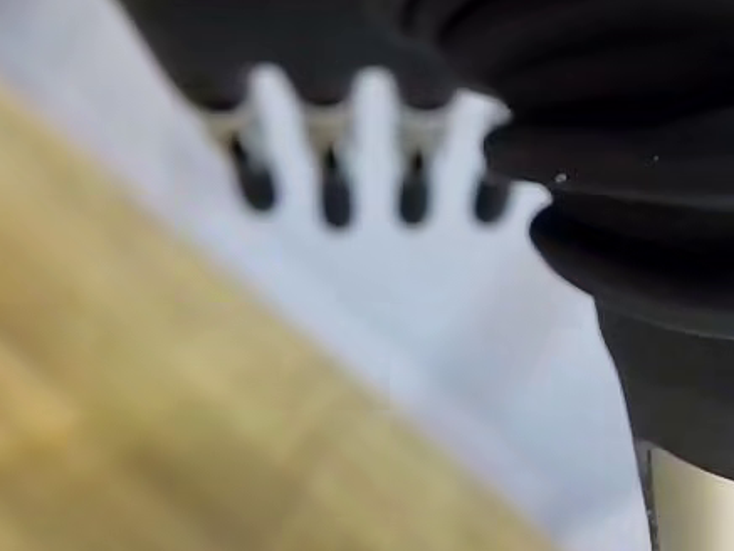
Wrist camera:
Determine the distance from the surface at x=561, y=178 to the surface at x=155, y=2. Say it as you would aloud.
seven centimetres
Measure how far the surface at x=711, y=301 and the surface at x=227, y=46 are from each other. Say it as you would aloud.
nine centimetres
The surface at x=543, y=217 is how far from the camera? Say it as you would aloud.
nine centimetres
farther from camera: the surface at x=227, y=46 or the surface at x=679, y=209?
the surface at x=227, y=46
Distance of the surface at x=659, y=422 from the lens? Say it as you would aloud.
nine centimetres
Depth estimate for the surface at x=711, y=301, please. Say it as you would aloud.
six centimetres
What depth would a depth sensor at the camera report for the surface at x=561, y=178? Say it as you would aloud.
seven centimetres
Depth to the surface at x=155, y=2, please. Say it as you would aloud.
nine centimetres
